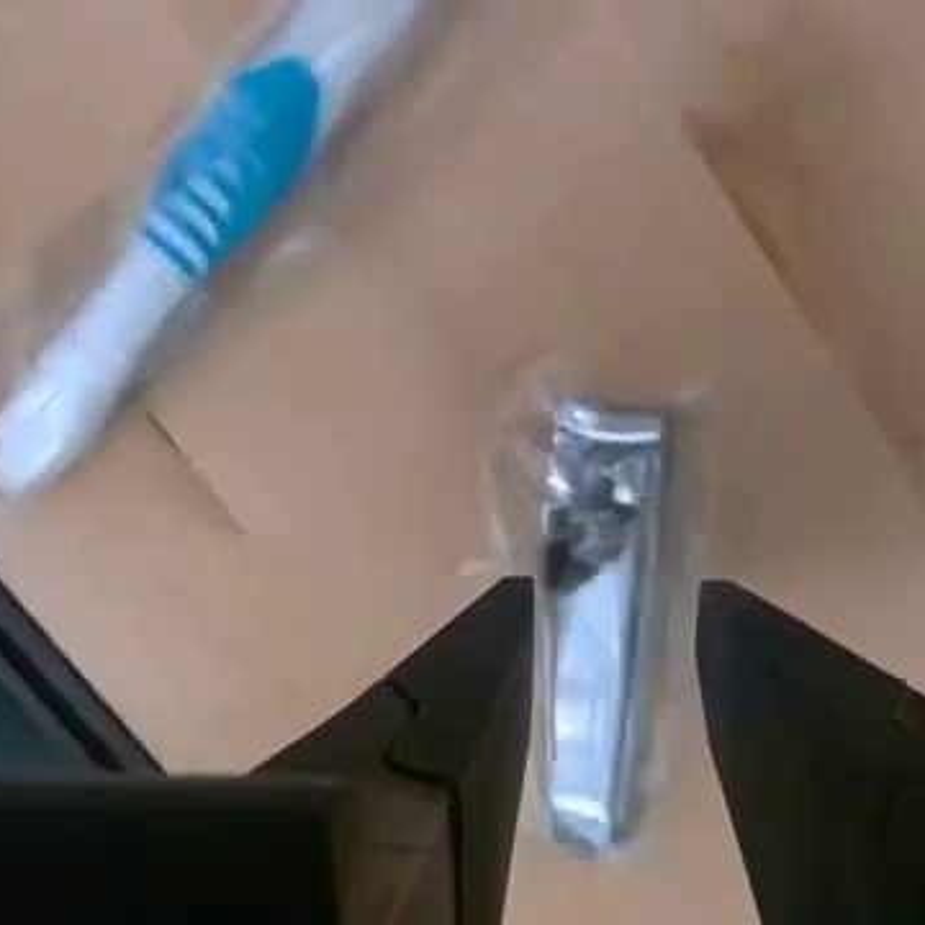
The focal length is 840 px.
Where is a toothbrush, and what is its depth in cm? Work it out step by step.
Position in the image: (253, 142)
Endpoints: (150, 198), (226, 259)
Size in the image = sqrt((226 - 150)**2 + (259 - 198)**2) = 97 px
Actual size ~ 1.2 cm
Depth = focal length * actual size / size in the image = 840 * 1.2 / 97 = 10.4 cm
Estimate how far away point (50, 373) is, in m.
0.126
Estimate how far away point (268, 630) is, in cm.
14.5
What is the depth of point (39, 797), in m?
0.034
